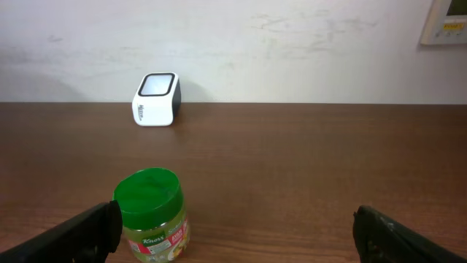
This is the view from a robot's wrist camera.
the green jar at (148, 194) distance from fingertips: 16.0 centimeters
